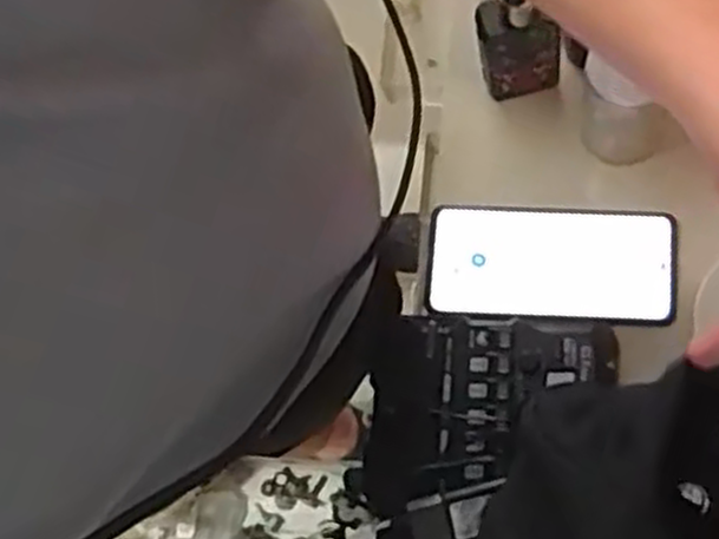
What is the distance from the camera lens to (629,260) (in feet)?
1.91

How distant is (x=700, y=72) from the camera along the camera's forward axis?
286 millimetres

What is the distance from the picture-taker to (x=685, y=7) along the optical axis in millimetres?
284

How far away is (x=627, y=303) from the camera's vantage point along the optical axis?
22.69 inches

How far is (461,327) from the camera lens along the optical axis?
1.874 feet

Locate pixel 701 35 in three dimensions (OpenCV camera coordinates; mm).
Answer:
(111, -77, 282)

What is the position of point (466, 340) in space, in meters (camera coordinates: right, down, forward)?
(0.068, 0.044, 0.568)

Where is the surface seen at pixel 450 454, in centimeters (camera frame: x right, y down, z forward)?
(5.6, 11.1, 54.6)

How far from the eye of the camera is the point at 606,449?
1.351 ft

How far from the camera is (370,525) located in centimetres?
75.7

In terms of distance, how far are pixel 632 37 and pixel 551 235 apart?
305 mm

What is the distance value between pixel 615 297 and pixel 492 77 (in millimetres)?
172

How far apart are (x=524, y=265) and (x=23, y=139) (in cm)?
38.8

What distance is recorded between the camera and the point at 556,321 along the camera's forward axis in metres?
0.57

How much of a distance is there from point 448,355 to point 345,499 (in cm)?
24.8

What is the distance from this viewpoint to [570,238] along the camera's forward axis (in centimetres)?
59.7

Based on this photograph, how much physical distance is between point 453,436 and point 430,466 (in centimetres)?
2.8
